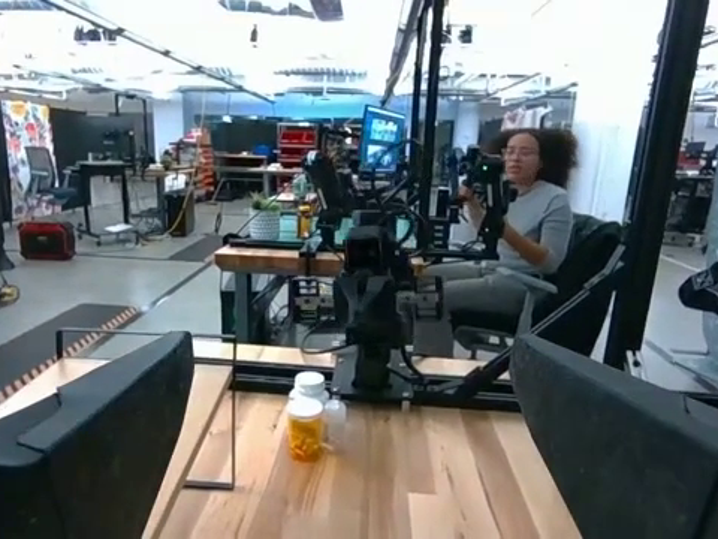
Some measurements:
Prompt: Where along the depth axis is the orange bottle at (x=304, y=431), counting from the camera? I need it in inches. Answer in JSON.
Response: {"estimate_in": 25.1}

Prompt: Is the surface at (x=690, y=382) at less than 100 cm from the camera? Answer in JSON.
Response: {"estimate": false}

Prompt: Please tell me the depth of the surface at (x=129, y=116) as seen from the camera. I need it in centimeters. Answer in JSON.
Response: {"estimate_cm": 532.8}

